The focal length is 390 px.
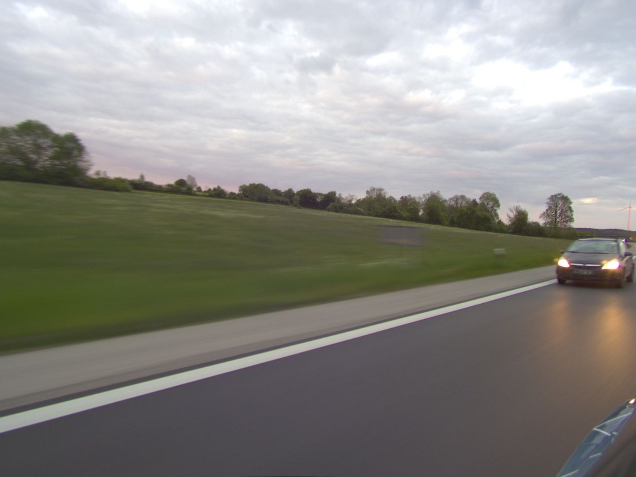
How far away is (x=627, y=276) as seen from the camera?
12.7 meters

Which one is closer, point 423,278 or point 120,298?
point 120,298

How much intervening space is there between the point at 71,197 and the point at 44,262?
4737 cm

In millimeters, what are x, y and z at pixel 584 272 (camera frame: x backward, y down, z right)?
(-12688, 1001, 8079)

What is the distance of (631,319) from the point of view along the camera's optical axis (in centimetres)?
748

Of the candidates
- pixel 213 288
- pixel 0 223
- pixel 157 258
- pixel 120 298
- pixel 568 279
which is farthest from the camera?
pixel 0 223

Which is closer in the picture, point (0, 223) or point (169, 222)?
point (0, 223)

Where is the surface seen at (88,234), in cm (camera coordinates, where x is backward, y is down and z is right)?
(-2179, -22, -1318)

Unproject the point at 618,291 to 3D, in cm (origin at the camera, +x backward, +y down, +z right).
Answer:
(-1130, 138, 807)

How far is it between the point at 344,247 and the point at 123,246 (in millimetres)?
14057

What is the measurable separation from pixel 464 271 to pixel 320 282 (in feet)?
21.3

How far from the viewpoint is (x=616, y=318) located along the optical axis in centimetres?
761

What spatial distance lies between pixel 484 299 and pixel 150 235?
2026 centimetres

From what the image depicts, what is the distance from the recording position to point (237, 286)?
9.81 m

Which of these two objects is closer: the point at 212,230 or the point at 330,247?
the point at 330,247

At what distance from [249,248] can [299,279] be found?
1230 centimetres

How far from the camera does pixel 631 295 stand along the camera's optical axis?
10.5 metres

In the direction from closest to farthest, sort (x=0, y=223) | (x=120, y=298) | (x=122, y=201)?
(x=120, y=298) → (x=0, y=223) → (x=122, y=201)

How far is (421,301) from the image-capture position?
30.2ft

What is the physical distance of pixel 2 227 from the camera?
20101mm

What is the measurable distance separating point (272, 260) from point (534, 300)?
11544 mm

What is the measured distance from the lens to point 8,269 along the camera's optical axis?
12.0 meters

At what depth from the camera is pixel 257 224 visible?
3952 cm
